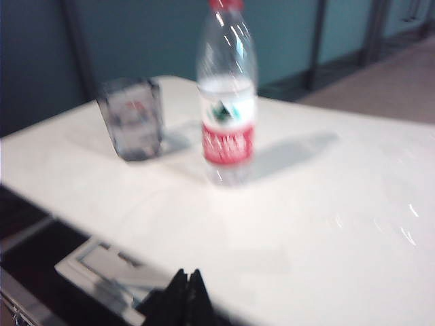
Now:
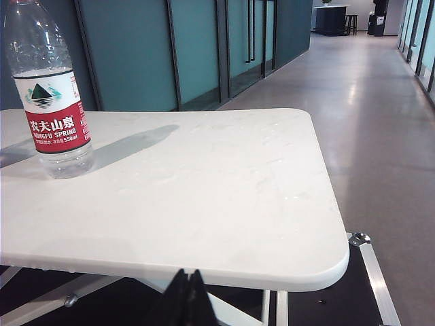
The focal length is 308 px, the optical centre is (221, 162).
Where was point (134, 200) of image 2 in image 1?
[294, 243]
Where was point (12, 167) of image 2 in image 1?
[175, 157]
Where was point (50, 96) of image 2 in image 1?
[229, 113]
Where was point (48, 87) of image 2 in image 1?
[229, 105]
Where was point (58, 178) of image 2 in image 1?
[216, 185]
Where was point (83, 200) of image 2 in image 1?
[241, 225]
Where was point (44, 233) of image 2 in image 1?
[207, 261]
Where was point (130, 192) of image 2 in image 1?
[288, 228]
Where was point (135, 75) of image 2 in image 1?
[275, 30]
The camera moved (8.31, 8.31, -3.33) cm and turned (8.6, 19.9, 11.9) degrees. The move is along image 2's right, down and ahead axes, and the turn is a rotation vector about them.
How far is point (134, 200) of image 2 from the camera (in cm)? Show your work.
Same point in image 1: (294, 243)
Lens distortion: small
Without the rotation = (294, 243) rotated by (-8.6, -19.9, -11.9) degrees = (207, 285)
Parallax in y = 285 - 200 = 85 px
Pixels from centre = 285 - 162 = 123 px
Depth = (focal length * move down - pixels from centre * move ahead) / parallax = (308 * 8.31 - 123 * (-3.33)) / 85 = (2559.48 - (-409.59)) / 85 = 2969.07 / 85 = 34.9 cm
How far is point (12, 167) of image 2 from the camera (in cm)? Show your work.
Same point in image 1: (175, 157)
Lens distortion: small
Without the rotation = (175, 157) rotated by (-8.6, -19.9, -11.9) degrees = (59, 229)
Parallax in y = 229 - 167 = 62 px
Pixels from centre = 229 - 162 = 67 px
Depth = (focal length * move down - pixels from centre * move ahead) / parallax = (308 * 8.31 - 67 * (-3.33)) / 62 = (2559.48 - (-223.11)) / 62 = 2782.59 / 62 = 44.9 cm
